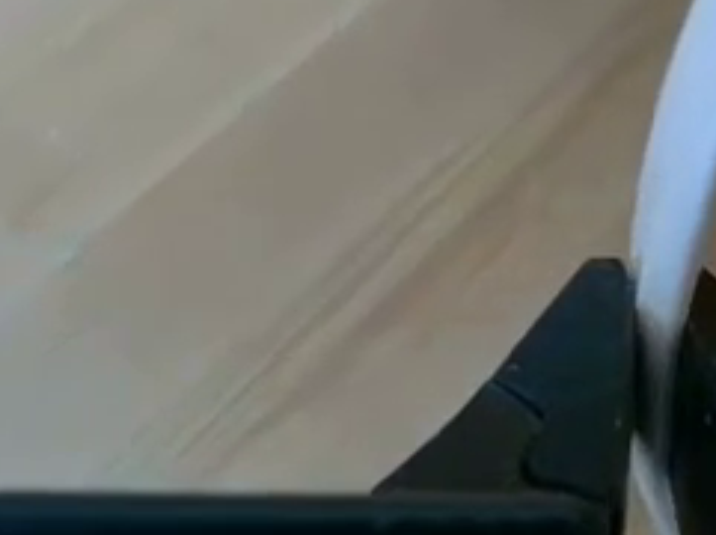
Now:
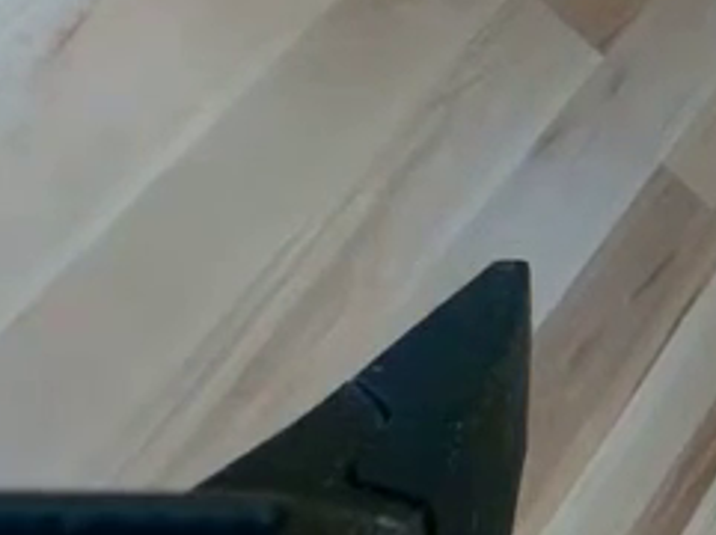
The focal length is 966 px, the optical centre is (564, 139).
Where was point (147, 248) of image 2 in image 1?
[290, 137]
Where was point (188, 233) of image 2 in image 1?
[339, 125]
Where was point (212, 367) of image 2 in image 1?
[349, 288]
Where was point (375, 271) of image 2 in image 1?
[553, 202]
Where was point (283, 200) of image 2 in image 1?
[454, 100]
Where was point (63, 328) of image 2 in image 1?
[189, 218]
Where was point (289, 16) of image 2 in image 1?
out of view
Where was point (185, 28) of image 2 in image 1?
out of view
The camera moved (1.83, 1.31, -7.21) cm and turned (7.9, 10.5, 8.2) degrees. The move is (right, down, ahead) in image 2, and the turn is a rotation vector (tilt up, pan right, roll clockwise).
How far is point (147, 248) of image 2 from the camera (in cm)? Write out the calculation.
Same point in image 1: (290, 137)
Lens distortion: small
Corrected for the turn = (290, 137) rotated by (-7.9, -10.5, -8.2) degrees = (94, 332)
Disparity in y = 332 − 248 = 84 px
Pixels from centre = 332 − 139 = 193 px
Depth = (focal length × move down − pixels from centre × move ahead) / disparity = (966 × 1.31 − 193 × (-7.21)) / 84 = (1265.46 − (-1391.53)) / 84 = 2656.99 / 84 = 31.6 cm
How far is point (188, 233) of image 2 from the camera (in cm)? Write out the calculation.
Same point in image 1: (339, 125)
Lens distortion: small
Corrected for the turn = (339, 125) rotated by (-7.9, -10.5, -8.2) degrees = (149, 310)
Disparity in y = 310 − 233 = 77 px
Pixels from centre = 310 − 139 = 171 px
Depth = (focal length × move down − pixels from centre × move ahead) / disparity = (966 × 1.31 − 171 × (-7.21)) / 77 = (1265.46 − (-1232.91)) / 77 = 2498.37 / 77 = 32.4 cm
